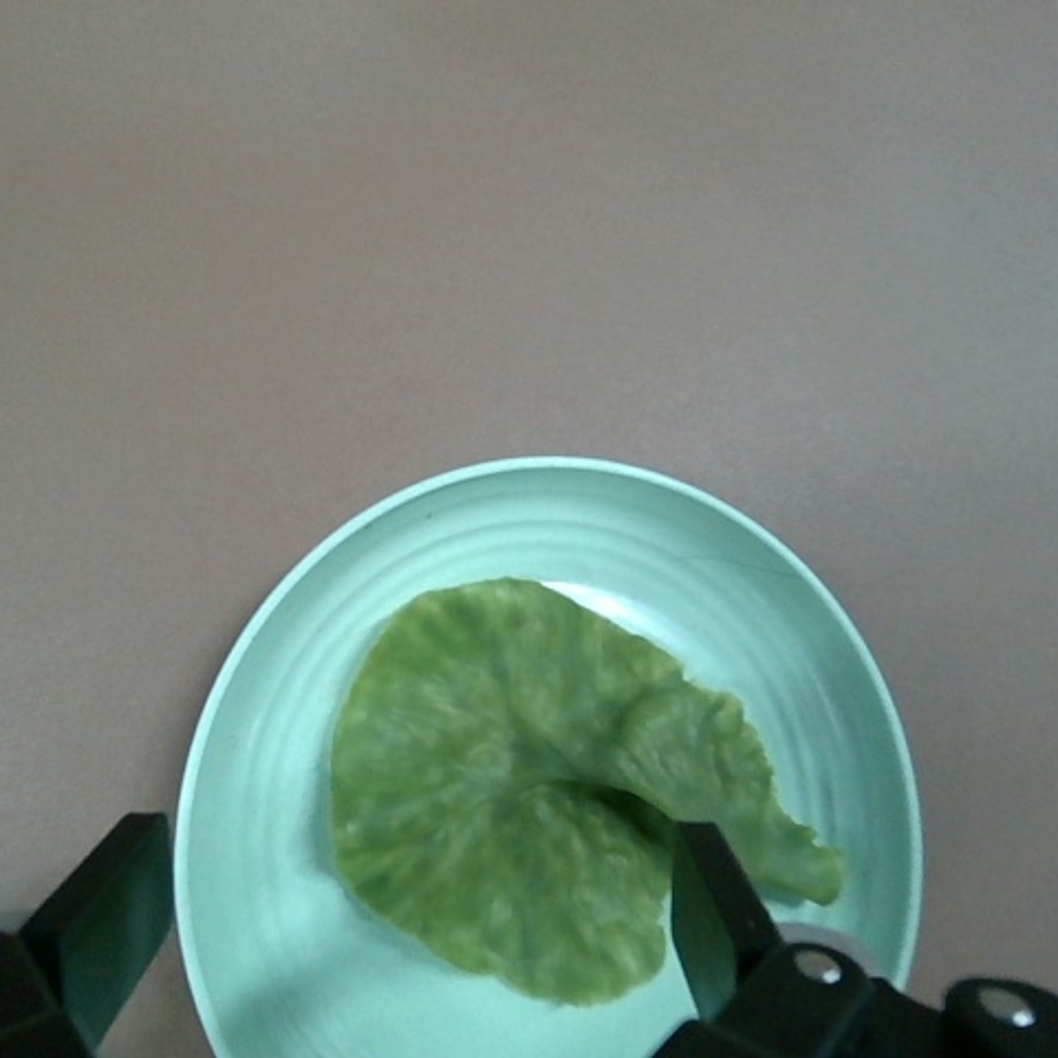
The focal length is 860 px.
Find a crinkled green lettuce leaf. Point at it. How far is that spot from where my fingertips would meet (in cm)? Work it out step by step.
Where the fingertips would meet: at (422, 861), depth ≈ 16.4 cm
Crinkled green lettuce leaf: at (521, 743), depth ≈ 23.1 cm
Forward = object depth - fingertip depth = 23.1 - 16.4 = 6.7 cm
Right of the fingertips ≈ 2.2 cm
Down from the fingertips ≈ -0.7 cm
Straight-line distance = sqrt(forward^2 + right^2 + down^2) = sqrt(6.7^2 + 2.2^2 + (-0.7)^2) = 7.1 cm
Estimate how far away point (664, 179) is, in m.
0.294
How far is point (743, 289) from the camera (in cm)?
29.1
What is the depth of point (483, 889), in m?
0.224
